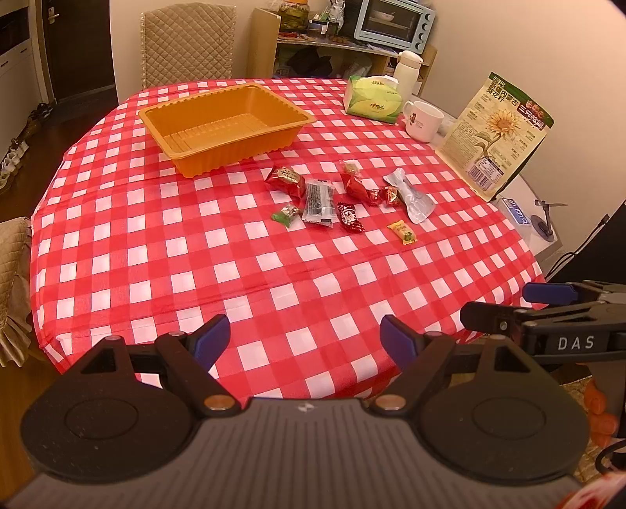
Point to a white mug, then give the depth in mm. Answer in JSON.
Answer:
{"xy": [423, 119], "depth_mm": 606}

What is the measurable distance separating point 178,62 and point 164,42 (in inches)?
5.05

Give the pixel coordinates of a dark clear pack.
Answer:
[319,204]

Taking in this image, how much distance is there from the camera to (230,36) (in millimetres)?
1028

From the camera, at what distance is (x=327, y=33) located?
1.11 metres

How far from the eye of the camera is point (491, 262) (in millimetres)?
439

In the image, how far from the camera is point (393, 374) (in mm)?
323

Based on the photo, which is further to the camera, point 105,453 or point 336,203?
point 336,203

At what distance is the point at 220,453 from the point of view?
0.04 m

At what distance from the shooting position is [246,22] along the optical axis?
1.13 m

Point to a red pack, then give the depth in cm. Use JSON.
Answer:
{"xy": [285, 180], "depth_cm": 42.4}

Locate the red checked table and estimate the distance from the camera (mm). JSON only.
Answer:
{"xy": [234, 274], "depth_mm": 341}

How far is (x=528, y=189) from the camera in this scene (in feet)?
2.19

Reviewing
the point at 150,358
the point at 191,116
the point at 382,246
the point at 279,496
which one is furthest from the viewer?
the point at 191,116

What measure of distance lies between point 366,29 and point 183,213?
1.32m

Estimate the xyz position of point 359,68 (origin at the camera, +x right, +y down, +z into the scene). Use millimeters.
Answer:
(287, -960, 1335)

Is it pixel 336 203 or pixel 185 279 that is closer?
pixel 185 279

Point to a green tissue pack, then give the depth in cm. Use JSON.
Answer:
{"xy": [373, 102], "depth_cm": 63.4}

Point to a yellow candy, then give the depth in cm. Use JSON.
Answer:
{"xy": [402, 232], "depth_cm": 42.2}

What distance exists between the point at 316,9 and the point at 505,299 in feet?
5.20

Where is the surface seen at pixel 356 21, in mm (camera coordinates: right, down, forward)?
(242, -1077, 1067)

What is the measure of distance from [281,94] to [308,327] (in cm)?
61.9

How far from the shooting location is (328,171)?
49.8cm
